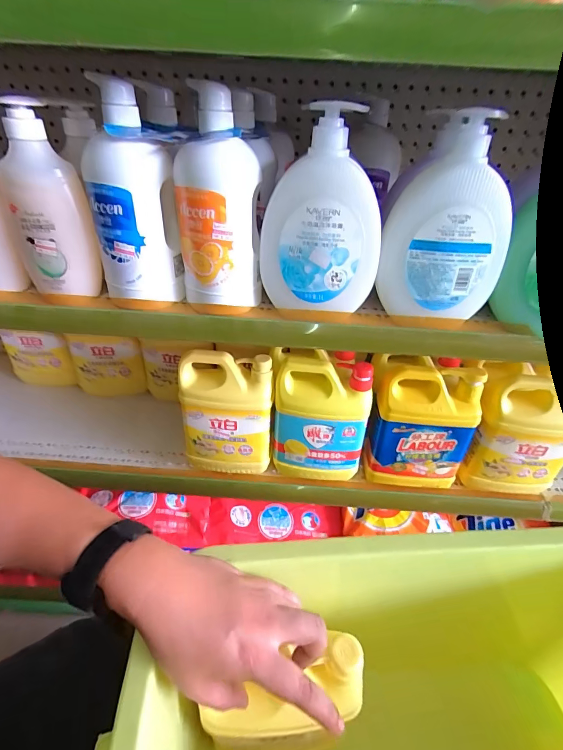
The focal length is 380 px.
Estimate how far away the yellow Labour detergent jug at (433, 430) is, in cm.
60.9
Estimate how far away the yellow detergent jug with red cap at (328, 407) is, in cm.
61.0
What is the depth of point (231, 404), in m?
0.579
